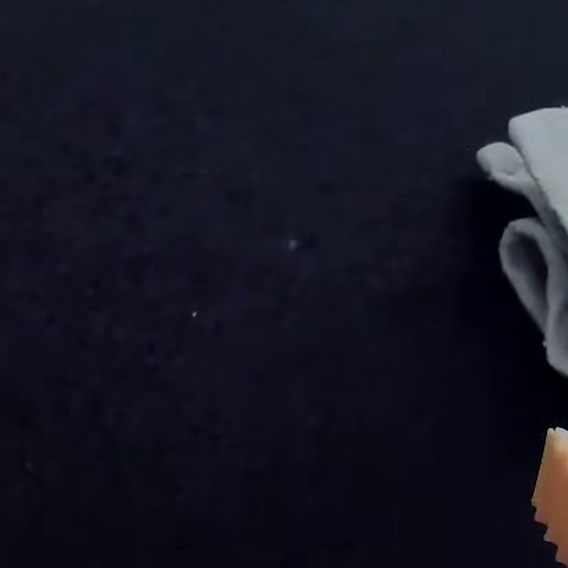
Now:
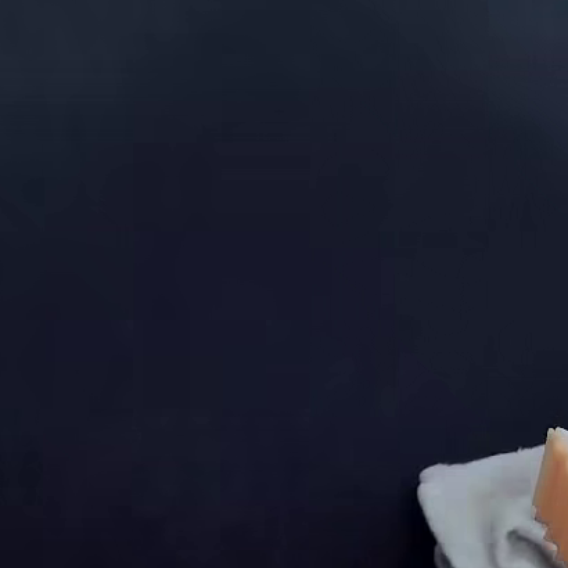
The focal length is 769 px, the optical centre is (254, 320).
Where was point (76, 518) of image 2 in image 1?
[17, 176]
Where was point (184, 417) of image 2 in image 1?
[169, 63]
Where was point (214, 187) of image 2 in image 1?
out of view
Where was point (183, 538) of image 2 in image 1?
[163, 201]
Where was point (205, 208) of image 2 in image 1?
out of view
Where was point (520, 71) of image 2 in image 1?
out of view
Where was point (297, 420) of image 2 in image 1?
[313, 77]
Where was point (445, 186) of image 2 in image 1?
out of view
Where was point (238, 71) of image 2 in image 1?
out of view
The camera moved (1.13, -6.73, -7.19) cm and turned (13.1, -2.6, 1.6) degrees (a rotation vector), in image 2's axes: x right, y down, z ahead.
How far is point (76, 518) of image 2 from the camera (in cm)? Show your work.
In image 1: (17, 176)
Lens distortion: too large to triangulate
Estimated depth ≈ 27.7 cm
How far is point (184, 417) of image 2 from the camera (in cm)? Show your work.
In image 1: (169, 63)
Lens distortion: too large to triangulate
Estimated depth ≈ 31.8 cm
